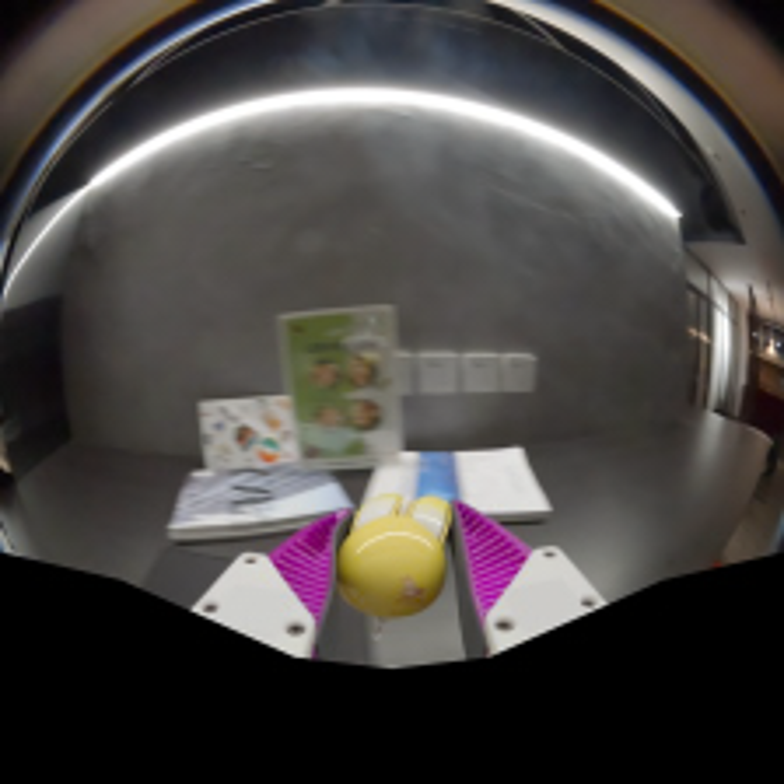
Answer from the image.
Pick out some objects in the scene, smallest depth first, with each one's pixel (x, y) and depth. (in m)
1. white and blue book: [278, 498], 0.477 m
2. white and blue book: [502, 484], 0.510 m
3. white patterned card: [257, 432], 0.604 m
4. white wall socket: [404, 362], 0.650 m
5. white wall socket: [439, 372], 0.665 m
6. white wall socket: [481, 372], 0.678 m
7. white wall socket: [516, 369], 0.688 m

